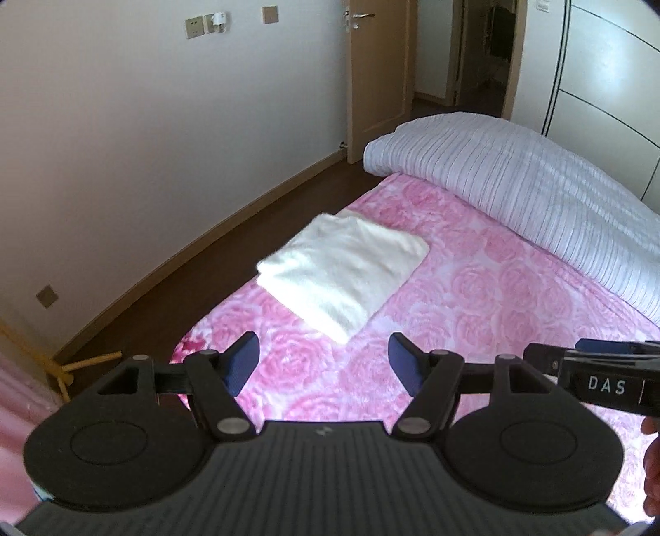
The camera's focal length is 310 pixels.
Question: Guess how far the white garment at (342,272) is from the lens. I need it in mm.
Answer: Approx. 602 mm.

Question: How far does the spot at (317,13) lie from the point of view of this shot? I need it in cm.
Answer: Approx. 124 cm.

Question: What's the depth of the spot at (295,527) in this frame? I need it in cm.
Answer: Approx. 4 cm.

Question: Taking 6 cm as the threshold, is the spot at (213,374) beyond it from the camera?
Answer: Yes.

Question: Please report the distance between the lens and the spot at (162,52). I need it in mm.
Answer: Approx. 845 mm.

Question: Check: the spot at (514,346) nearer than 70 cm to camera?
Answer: Yes.

